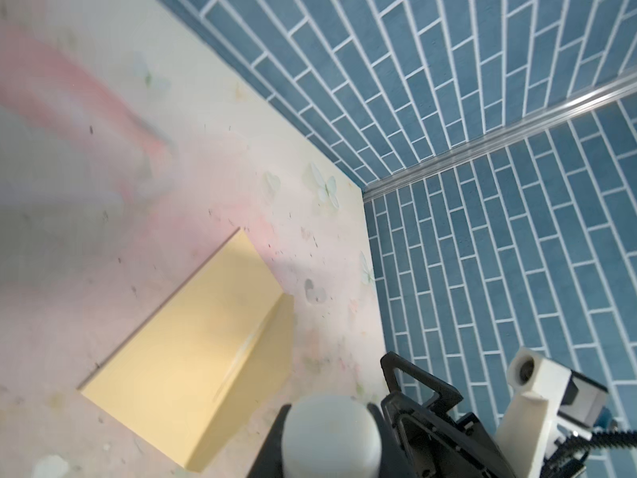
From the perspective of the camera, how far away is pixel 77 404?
19.0cm

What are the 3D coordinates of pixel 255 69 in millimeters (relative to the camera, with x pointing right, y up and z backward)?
(-107, 268, -483)

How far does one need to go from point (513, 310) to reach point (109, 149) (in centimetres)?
74.9

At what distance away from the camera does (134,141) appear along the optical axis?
0.931 feet

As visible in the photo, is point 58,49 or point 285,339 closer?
point 58,49

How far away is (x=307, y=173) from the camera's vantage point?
22.06 inches

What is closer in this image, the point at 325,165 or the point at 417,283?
the point at 325,165

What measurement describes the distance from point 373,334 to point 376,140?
0.438 meters

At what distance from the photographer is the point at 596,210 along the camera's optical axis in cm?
54.5

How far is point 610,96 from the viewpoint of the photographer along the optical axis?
0.571m

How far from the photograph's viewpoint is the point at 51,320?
0.635 ft

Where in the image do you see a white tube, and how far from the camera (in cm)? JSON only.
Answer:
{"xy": [331, 434], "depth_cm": 5.6}

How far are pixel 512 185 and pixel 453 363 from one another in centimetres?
42.9

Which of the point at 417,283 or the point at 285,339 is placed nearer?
the point at 285,339

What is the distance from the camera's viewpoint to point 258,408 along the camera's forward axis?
31.0 centimetres

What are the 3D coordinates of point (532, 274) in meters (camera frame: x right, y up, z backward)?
(0.481, -0.076, -0.580)

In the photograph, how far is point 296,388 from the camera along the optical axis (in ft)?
1.211

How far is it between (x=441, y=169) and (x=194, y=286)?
693 millimetres
